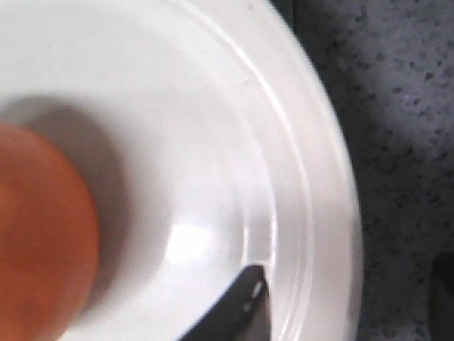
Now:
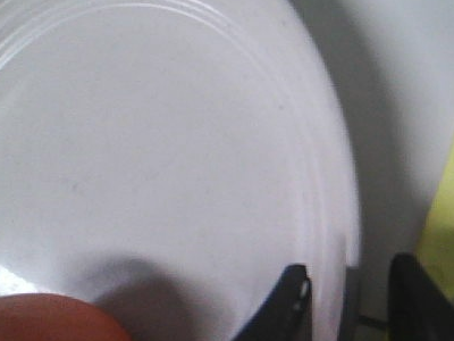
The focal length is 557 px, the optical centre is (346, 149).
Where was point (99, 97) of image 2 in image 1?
out of view
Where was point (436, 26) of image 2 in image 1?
out of view
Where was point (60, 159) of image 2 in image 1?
out of view
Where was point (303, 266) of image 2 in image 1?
on the gripper
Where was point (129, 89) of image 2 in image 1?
out of view
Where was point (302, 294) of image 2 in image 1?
on the gripper
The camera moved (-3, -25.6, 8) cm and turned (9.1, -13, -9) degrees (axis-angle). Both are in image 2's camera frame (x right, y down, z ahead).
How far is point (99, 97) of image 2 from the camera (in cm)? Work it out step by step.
Match in image 1: out of view, so can't triangulate
Estimated depth ≈ 18.6 cm
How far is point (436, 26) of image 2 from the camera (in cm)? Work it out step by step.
Match in image 1: out of view, so can't triangulate
Estimated depth ≈ 14.9 cm
